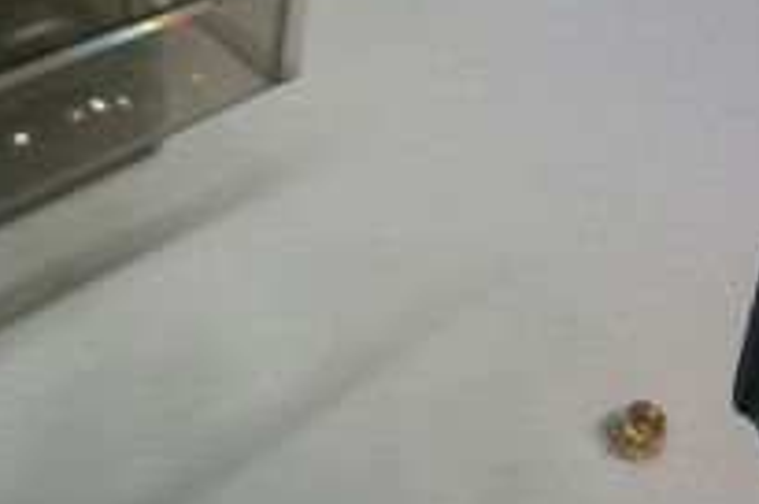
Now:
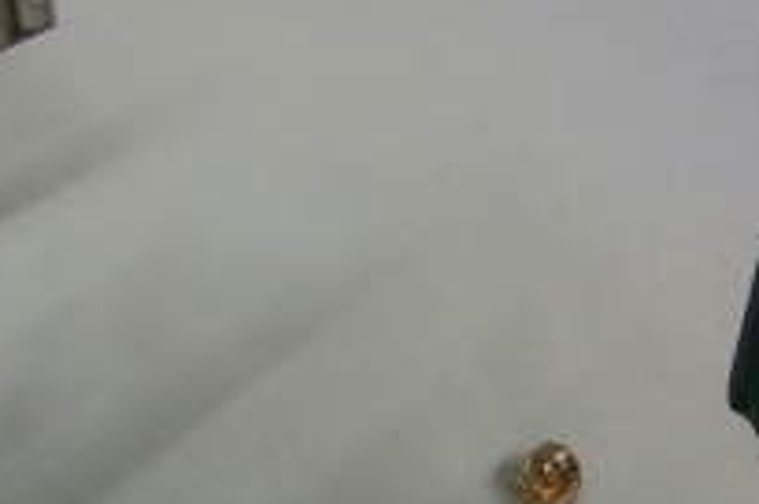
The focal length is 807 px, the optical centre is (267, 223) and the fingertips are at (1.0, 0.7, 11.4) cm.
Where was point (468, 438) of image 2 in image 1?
[574, 400]
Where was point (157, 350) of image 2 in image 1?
[319, 332]
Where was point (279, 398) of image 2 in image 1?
[420, 368]
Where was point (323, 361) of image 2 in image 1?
[454, 341]
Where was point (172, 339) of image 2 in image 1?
[331, 324]
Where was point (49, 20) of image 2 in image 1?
[292, 73]
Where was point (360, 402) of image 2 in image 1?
[486, 371]
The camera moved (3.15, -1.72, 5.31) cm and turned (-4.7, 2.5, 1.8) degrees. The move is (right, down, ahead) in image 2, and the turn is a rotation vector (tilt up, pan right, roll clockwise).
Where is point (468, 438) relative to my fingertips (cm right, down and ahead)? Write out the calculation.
Match in image 1: (574, 400)
Lens distortion: small
Without the rotation = (574, 400) rotated by (4.7, -2.5, -1.8) degrees = (535, 321)
Disparity in y = 321 - 438 = -117 px
Pixels from centre = 321 - 223 = 98 px
Depth = (focal length * move down - pixels from centre * move ahead) / disparity = (807 * (-1.72) - 98 * 5.31) / (-117) = (-1388.04 - 520.38) / (-117) = -1908.42 / (-117) = 16.3 cm
Right of the camera = (x - centre x) * depth / focal length = (468 - 267) * 16.3 / 807 = 4.1 cm
Down from the camera = (y - centre y) * depth / focal length = (438 - 223) * 16.3 / 807 = 4.3 cm
From the fingertips = (right, down, depth) - fingertips = (4.1, 4.3, 16.3) - (1.0, 0.7, 11.4) = (3.1, 3.6, 4.9) cm
If I closed now, would that point be between the fingertips? no
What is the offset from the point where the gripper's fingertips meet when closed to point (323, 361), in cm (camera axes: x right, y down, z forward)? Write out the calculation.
Match in image 1: (454, 341)
Lens distortion: small
Without the rotation = (454, 341) rotated by (4.7, -2.5, -1.8) degrees = (418, 268)
Disparity in x = 418 - 323 = 95 px
Pixels from centre = 418 - 267 = 151 px
Depth = (focal length * move right - pixels from centre * move ahead) / disparity = (807 * 3.15 - 151 * 5.31) / 95 = (2542.05 - 801.81) / 95 = 1740.24 / 95 = 18.3 cm
Right of the camera = (x - centre x) * depth / focal length = (323 - 267) * 18.3 / 807 = 1.3 cm
Down from the camera = (y - centre y) * depth / focal length = (361 - 223) * 18.3 / 807 = 3.1 cm
From the fingertips = (right, down, depth) - fingertips = (1.3, 3.1, 18.3) - (1.0, 0.7, 11.4) = (0.3, 2.4, 6.9) cm
If I closed now, would that point be between the fingertips? no
